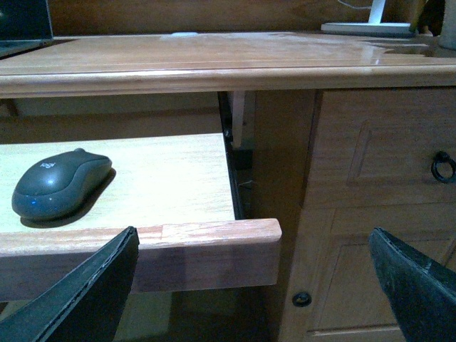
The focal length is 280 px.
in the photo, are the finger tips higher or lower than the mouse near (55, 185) lower
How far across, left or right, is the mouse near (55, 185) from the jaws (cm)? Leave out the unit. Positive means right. -13.9
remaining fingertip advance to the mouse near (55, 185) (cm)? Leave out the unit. 10.5
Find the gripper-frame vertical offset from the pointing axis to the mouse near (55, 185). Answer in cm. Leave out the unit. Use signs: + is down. 4.5
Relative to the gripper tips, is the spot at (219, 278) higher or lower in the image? lower
